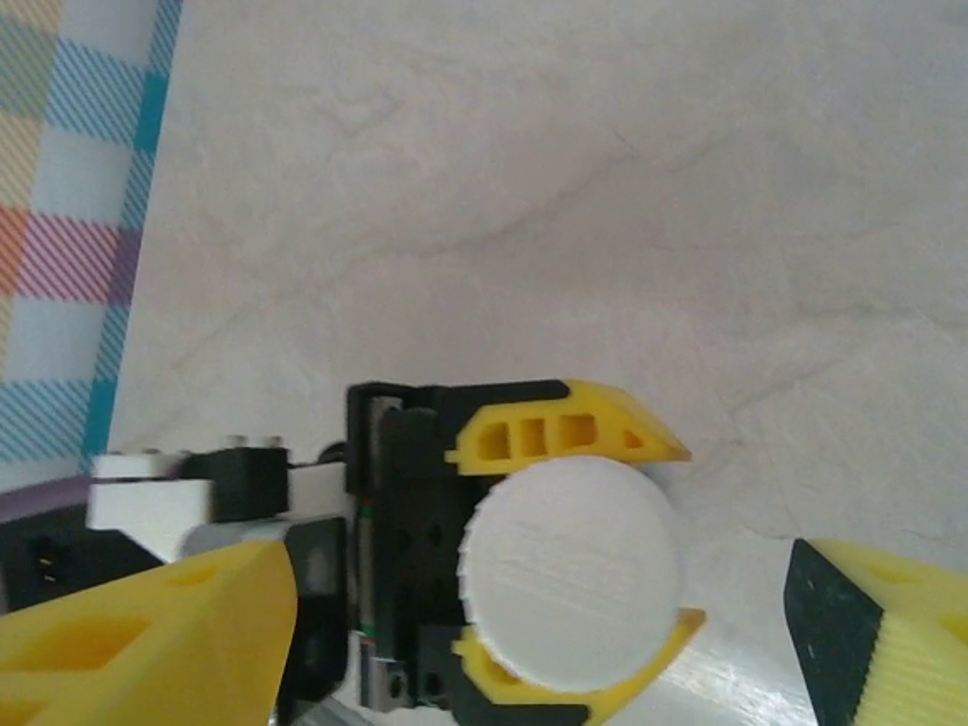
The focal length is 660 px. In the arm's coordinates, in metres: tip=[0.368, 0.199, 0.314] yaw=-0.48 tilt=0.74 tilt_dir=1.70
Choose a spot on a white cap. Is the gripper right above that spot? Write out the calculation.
White cap: pixel (568, 565)
Spot straight below the gripper: (612, 538)
Gap right in the picture ≈ -0.007 m
Gap up in the picture ≈ -0.005 m
Picture right, in the arm's axes = (cos(yaw), sin(yaw)) = (cos(-0.48), sin(-0.48)) = (0.887, -0.462)
Picture up, in the arm's axes = (-sin(yaw), cos(yaw)) = (0.462, 0.887)
Move = gap right × picture right + gap up × picture up = -0.007 × (0.887, -0.462) + (-0.005) × (0.462, 0.887) = (-0.009, -0.001) m
Goal = tip + move = (0.368, 0.199) + (-0.009, -0.001) = (0.359, 0.198) m
Length of the move = √((-0.009)² + (-0.001)²) = 0.009 m
Lined up (within 0.02 m)? 0.009 < 0.02, so yes
